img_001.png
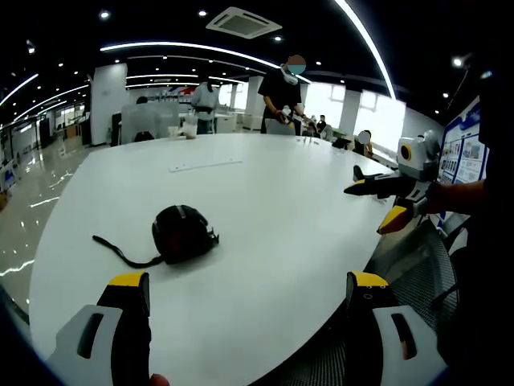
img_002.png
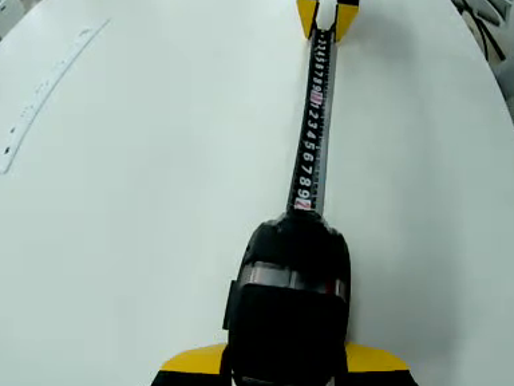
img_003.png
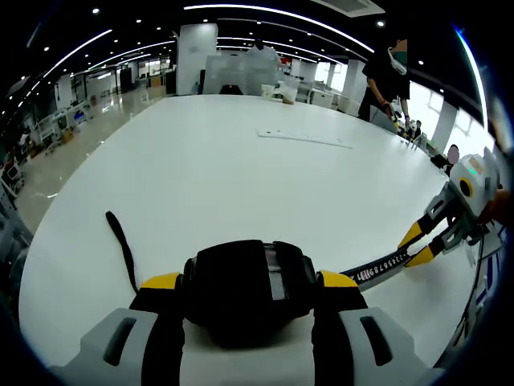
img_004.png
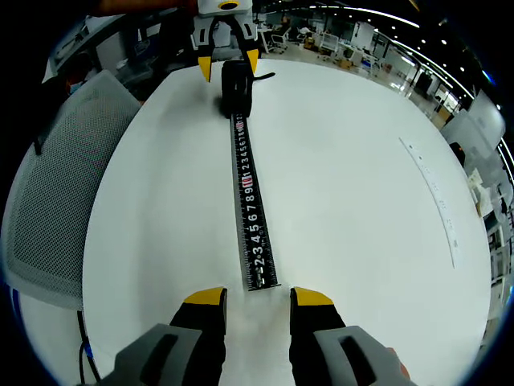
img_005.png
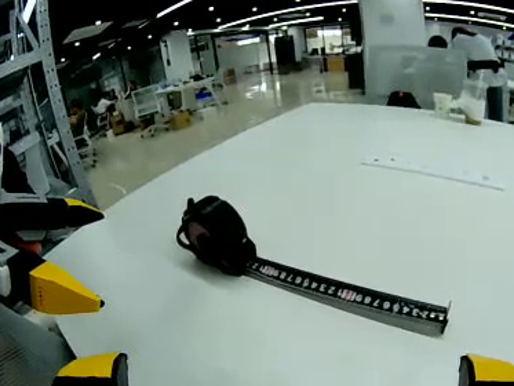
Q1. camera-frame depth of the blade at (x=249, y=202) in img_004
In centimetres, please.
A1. 15.7 cm

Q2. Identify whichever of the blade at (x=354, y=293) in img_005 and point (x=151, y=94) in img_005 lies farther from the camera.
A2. Point (x=151, y=94) in img_005

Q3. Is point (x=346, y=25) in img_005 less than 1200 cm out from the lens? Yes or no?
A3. Yes

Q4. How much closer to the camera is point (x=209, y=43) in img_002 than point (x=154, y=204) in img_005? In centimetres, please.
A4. 27.1 cm

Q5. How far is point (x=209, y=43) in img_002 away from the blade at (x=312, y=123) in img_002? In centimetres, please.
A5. 16.7 cm

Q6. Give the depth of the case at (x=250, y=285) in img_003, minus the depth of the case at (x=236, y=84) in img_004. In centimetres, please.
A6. -12.3 cm

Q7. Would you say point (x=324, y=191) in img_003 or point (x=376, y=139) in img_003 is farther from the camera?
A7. Point (x=376, y=139) in img_003

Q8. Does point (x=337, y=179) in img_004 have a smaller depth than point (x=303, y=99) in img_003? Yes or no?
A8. Yes

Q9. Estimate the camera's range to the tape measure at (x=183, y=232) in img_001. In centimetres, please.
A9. 21.5 cm

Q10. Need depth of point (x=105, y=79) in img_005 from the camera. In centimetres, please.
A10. 500.1 cm

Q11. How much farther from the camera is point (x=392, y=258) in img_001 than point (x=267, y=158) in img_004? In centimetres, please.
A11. 4.7 cm

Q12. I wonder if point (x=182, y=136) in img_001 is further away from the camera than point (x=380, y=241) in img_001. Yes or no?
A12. Yes

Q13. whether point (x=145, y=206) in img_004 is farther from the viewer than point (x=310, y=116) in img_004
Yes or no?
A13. No

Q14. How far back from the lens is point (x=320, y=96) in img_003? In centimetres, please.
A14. 283.6 cm

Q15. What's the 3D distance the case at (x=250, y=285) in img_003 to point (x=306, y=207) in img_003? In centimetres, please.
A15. 17.7 cm

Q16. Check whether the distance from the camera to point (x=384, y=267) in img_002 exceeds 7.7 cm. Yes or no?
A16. Yes

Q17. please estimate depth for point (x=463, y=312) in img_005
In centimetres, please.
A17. 21.8 cm

